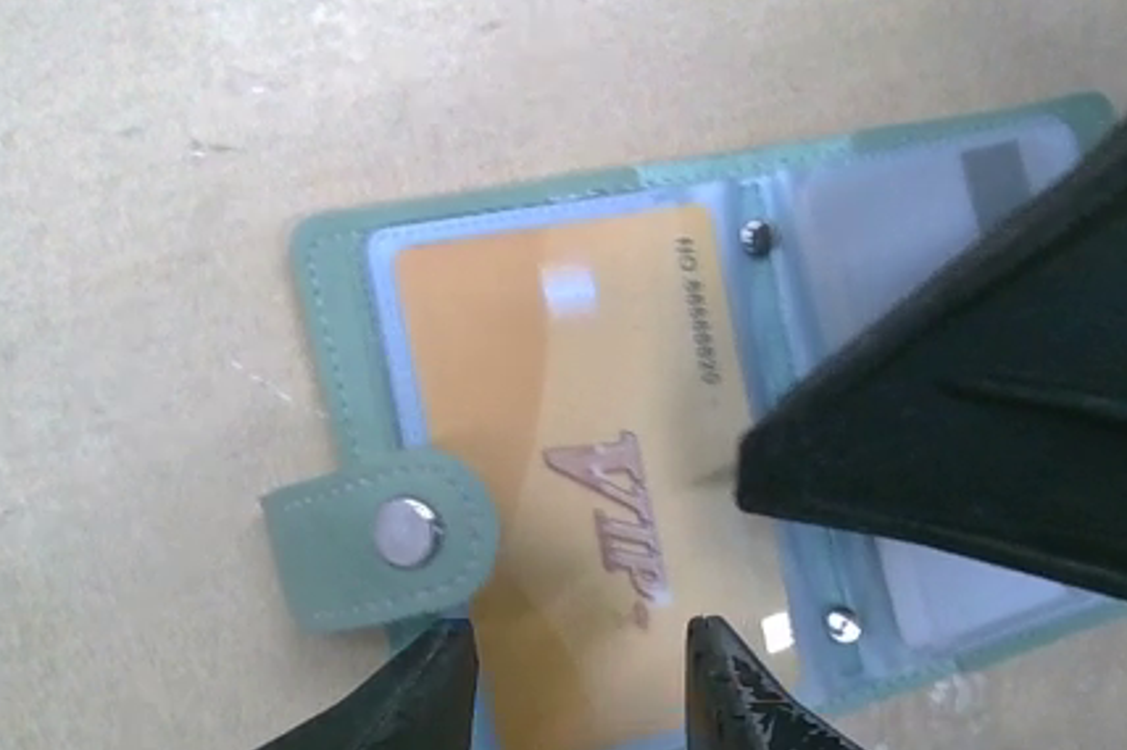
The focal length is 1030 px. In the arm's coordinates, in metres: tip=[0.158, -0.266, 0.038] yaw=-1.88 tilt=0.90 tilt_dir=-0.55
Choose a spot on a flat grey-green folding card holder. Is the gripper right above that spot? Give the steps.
Flat grey-green folding card holder: pixel (338, 356)
Spot straight below the gripper: (540, 621)
Offset right in the picture ≈ -0.033 m
Offset up in the picture ≈ 0.043 m
Picture right, in the arm's axes = (cos(yaw), sin(yaw)) = (cos(-1.88), sin(-1.88)) = (-0.304, -0.953)
Picture up, in the arm's axes = (-sin(yaw), cos(yaw)) = (0.953, -0.304)
Move = offset right × picture right + offset up × picture up = -0.033 × (-0.304, -0.953) + 0.043 × (0.953, -0.304) = (0.051, 0.018) m
New position = tip + move = (0.158, -0.266) + (0.051, 0.018) = (0.209, -0.248) m
Distance to move = √(0.051² + 0.018²) = 0.054 m
Lined up (within 0.02 m)? 0.054 ≥ 0.02, so no
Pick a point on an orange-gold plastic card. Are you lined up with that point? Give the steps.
Orange-gold plastic card: pixel (570, 448)
Spot straight below the gripper: (540, 621)
Offset right in the picture ≈ 0.005 m
Offset up in the picture ≈ 0.030 m
Picture right, in the arm's axes = (cos(yaw), sin(yaw)) = (cos(-1.88), sin(-1.88)) = (-0.304, -0.953)
Picture up, in the arm's axes = (-sin(yaw), cos(yaw)) = (0.953, -0.304)
Move = offset right × picture right + offset up × picture up = 0.005 × (-0.304, -0.953) + 0.030 × (0.953, -0.304) = (0.027, -0.014) m
New position = tip + move = (0.158, -0.266) + (0.027, -0.014) = (0.185, -0.280) m
Distance to move = √(0.027² + (-0.014)²) = 0.030 m
Lined up (within 0.02 m)? 0.030 ≥ 0.02, so no
